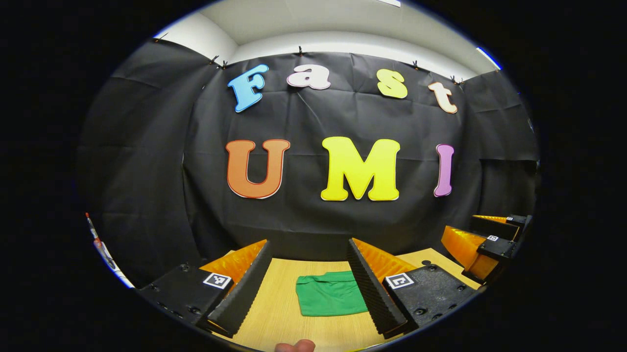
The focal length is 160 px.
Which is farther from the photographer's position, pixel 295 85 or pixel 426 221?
pixel 295 85

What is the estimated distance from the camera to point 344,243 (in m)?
0.611

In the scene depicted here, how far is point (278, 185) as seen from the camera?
2.061 feet

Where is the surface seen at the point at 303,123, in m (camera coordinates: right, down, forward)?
(-0.038, -0.276, 0.644)

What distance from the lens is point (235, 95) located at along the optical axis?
0.677 m

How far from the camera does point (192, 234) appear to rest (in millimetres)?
561

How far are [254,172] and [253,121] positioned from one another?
278mm

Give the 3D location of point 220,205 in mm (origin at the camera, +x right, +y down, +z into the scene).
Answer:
(-421, 139, 624)

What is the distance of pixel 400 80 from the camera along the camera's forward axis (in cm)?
61.4

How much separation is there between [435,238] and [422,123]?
68.6cm

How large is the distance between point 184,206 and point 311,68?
104.8cm

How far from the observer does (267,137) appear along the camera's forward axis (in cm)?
65.1

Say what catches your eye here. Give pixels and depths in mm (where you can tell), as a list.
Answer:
- green cloth shirt (329,295): 366 mm
- pale wooden desk (279,313)
- black cloth wall (314,215): 614 mm

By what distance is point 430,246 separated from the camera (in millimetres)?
595

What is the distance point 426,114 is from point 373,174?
1.585 ft

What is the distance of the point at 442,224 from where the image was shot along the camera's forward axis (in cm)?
58.6
